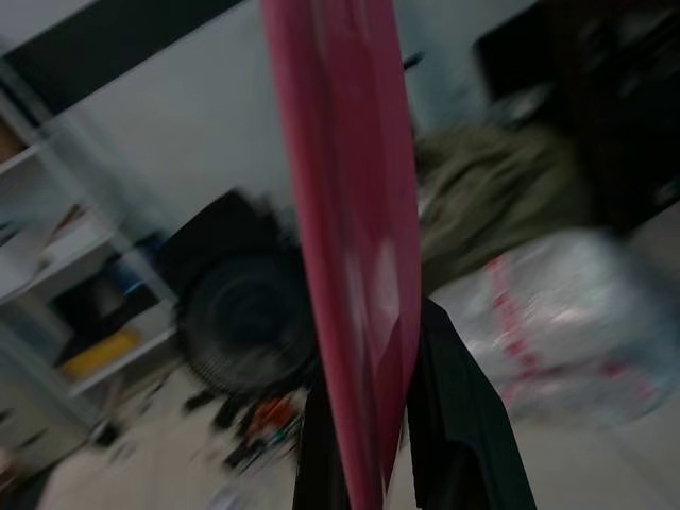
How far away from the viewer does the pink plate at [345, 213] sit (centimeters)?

7.5 centimeters

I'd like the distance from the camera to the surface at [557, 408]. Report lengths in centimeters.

77.5 centimeters

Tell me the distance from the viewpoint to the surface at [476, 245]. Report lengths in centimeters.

92.8 centimeters

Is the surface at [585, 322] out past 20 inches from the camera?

yes

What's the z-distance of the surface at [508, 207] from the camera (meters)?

0.945 meters

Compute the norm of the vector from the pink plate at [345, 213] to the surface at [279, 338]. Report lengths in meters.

0.843 meters

